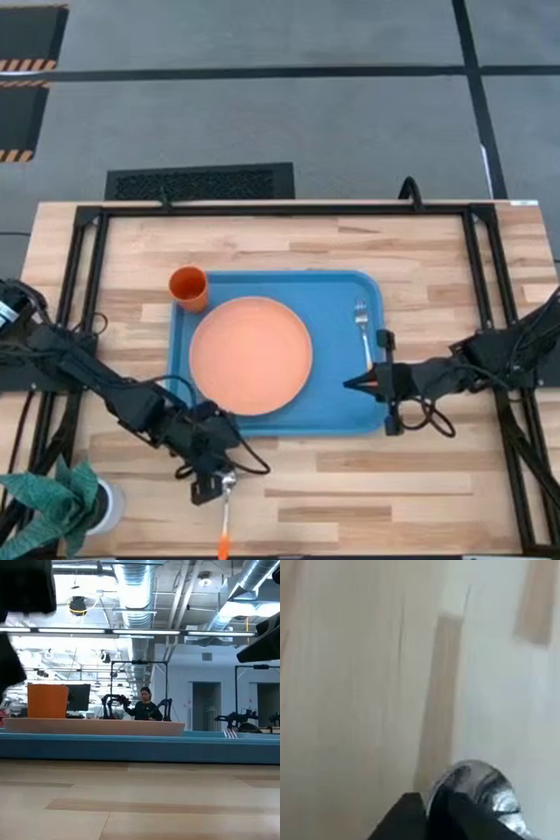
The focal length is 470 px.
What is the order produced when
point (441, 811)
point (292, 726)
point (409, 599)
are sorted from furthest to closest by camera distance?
point (409, 599), point (292, 726), point (441, 811)

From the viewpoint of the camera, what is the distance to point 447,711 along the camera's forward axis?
0.137 metres

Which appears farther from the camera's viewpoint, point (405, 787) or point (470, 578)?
point (470, 578)

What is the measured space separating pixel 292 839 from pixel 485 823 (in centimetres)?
5.2

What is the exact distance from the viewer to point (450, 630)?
142 millimetres

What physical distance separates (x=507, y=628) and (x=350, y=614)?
0.167 ft

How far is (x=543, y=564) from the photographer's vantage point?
161 mm

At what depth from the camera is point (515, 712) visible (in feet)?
0.483

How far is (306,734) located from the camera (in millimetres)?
118

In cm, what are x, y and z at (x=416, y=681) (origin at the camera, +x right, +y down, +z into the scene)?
(-0.1, -0.5, 13.4)

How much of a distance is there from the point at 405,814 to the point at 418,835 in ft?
0.033

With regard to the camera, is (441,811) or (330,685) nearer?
(441,811)

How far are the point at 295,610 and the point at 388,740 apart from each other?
0.042 meters

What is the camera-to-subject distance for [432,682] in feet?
0.448

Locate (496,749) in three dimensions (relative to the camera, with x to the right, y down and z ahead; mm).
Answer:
(23, 15, 142)

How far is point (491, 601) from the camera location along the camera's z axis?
150mm

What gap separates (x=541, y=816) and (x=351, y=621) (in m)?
0.082

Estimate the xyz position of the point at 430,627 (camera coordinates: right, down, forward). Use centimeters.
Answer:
(0.3, -2.1, 13.9)

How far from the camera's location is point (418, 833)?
0.082 meters

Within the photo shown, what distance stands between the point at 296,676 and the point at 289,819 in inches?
1.42

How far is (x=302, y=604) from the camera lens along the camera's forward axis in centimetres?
12.3

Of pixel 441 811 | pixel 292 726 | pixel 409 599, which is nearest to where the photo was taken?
pixel 441 811
